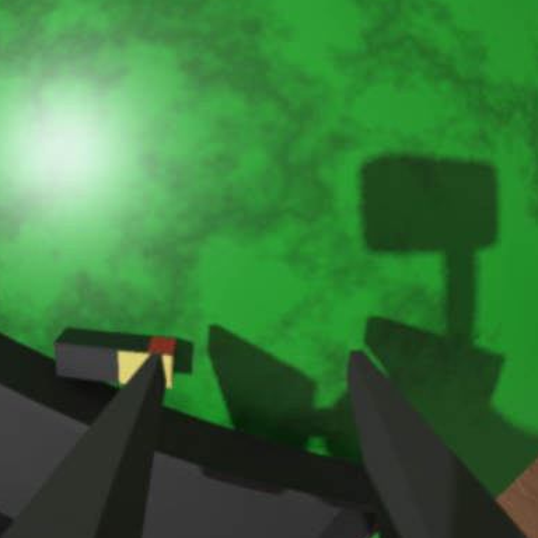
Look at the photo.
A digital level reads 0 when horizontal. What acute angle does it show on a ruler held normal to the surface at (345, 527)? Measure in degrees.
0°.
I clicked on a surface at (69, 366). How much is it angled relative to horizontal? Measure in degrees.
0°.
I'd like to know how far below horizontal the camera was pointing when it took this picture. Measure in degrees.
74°.
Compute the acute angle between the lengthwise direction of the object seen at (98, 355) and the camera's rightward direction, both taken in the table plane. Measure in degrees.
6°.
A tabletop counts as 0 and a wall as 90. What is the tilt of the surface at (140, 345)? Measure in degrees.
89°.
